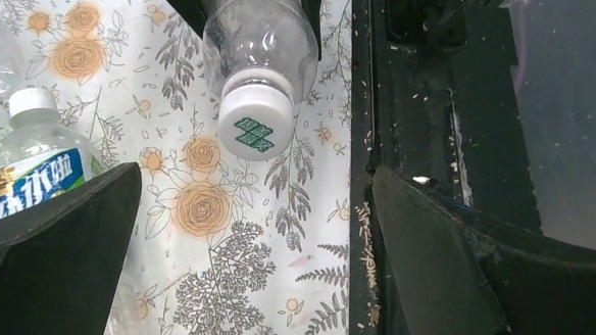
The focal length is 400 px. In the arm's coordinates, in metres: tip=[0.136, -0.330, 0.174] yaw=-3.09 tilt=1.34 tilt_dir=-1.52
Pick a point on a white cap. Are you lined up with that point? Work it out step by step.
White cap: pixel (28, 99)
Going straight down, the gripper lands at: (254, 246)
Error right in the image ≈ -0.156 m
Error up in the image ≈ 0.085 m
Image right, in the arm's axes = (cos(yaw), sin(yaw)) = (cos(-3.09), sin(-3.09)) = (-0.999, -0.052)
Image up, in the arm's axes = (-sin(yaw), cos(yaw)) = (0.052, -0.999)
Move = error right × image right + error up × image up = -0.156 × (-0.999, -0.052) + 0.085 × (0.052, -0.999) = (0.160, -0.077) m
New position = tip + move = (0.136, -0.330) + (0.160, -0.077) = (0.296, -0.407) m
Distance to move = √(0.160² + (-0.077)²) = 0.178 m
Lined up (within 0.02 m)? 0.178 ≥ 0.02, so no
